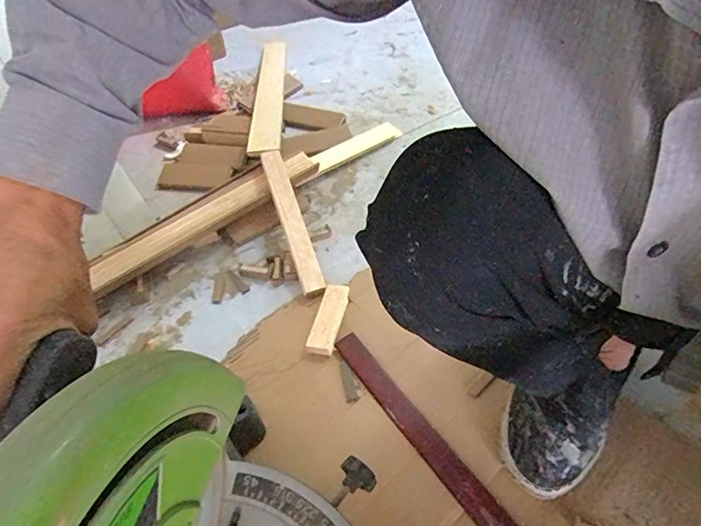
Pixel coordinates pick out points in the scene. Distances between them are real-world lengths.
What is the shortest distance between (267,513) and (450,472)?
0.679 feet

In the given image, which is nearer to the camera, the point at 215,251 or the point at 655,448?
the point at 655,448

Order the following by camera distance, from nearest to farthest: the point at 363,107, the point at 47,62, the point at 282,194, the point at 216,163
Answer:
the point at 47,62 → the point at 282,194 → the point at 216,163 → the point at 363,107

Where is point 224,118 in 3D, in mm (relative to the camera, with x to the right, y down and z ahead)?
(-262, -302, 1000)

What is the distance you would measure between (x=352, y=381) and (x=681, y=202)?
450mm

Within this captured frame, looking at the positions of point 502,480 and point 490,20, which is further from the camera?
point 502,480

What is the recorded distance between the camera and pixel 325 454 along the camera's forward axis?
548mm

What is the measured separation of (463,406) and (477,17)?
0.456m

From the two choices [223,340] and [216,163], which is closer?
[223,340]

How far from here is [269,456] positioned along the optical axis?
0.550 meters

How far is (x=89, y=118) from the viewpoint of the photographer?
30.6 cm

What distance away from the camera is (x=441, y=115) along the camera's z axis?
1.004 metres

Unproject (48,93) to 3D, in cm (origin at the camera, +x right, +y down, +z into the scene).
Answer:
(-18.6, -10.4, 29.5)

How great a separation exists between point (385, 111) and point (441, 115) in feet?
0.384

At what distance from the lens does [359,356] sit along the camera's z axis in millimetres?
628

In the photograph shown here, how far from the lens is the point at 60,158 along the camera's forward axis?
29.4cm

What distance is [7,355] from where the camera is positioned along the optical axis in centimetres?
25.2

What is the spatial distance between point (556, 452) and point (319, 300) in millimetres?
356

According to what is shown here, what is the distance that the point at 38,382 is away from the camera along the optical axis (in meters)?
0.266

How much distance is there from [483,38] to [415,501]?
1.500 feet

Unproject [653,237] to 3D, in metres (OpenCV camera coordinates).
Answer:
(0.150, -0.013, 0.238)

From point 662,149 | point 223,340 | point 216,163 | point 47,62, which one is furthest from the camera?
point 216,163

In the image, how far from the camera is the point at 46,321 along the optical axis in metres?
0.270
